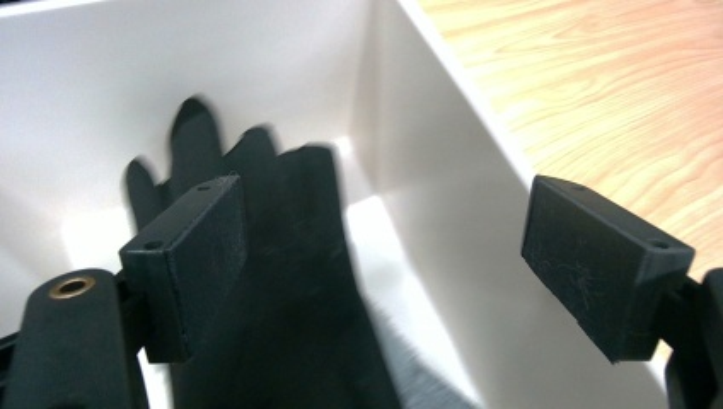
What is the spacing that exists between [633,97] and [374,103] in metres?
0.300

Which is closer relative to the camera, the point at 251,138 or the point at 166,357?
the point at 166,357

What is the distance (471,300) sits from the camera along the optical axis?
8.11 inches

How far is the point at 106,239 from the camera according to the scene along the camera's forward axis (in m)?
0.237

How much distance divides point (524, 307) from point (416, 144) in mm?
97

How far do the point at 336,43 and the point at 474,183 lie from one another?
4.42 inches

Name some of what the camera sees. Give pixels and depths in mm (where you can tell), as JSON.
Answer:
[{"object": "black glove", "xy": [282, 282]}, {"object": "white bin", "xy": [444, 196], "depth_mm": 195}]

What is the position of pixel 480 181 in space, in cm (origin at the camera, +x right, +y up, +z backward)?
(5.2, 1.0, -16.2)

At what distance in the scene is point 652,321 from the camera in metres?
0.071

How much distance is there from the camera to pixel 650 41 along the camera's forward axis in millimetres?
408

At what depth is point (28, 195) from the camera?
0.678 feet

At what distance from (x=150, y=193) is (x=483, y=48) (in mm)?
325

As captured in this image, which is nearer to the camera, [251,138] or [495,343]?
[495,343]

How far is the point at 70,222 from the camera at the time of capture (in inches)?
9.28

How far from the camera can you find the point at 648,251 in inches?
2.60

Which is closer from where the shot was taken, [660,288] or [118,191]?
[660,288]

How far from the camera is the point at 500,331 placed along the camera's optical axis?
7.45 inches

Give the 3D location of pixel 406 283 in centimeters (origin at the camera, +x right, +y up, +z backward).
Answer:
(3.1, -5.4, -25.3)
